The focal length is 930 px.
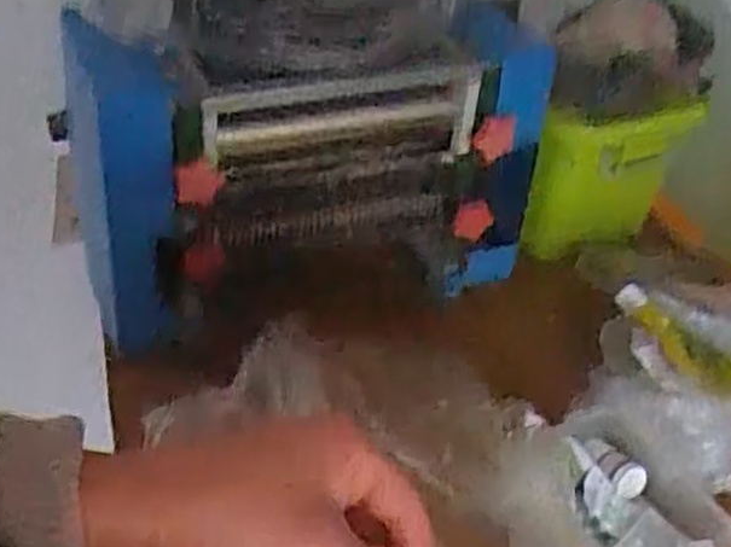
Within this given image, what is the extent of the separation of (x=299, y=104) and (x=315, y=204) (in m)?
0.106

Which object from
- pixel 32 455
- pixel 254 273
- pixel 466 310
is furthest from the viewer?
pixel 466 310

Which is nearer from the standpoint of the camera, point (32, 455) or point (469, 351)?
point (32, 455)

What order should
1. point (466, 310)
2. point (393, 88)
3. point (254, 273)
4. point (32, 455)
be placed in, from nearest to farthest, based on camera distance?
point (32, 455) < point (393, 88) < point (254, 273) < point (466, 310)

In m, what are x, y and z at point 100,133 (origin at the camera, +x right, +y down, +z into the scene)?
(-0.229, -0.121, 0.802)

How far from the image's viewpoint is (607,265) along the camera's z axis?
99.8cm

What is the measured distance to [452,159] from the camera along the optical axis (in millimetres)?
775

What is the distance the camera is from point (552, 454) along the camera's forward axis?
651mm

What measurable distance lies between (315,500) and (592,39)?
69.6 centimetres

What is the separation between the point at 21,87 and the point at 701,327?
62.4cm

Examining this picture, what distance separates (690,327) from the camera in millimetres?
806

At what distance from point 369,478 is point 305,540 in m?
0.036

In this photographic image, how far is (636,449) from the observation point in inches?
27.26

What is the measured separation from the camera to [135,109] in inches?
29.32

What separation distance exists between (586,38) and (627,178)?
5.67 inches

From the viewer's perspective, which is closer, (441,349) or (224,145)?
(224,145)

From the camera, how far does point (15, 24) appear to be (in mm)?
752

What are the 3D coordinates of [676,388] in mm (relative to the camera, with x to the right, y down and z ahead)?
(219, 81, 662)

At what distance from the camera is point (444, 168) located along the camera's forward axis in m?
0.784

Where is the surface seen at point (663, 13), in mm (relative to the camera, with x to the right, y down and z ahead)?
(280, -243, 884)

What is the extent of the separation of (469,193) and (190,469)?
0.511m

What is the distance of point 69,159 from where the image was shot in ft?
2.917

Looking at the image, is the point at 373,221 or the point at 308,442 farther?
the point at 373,221
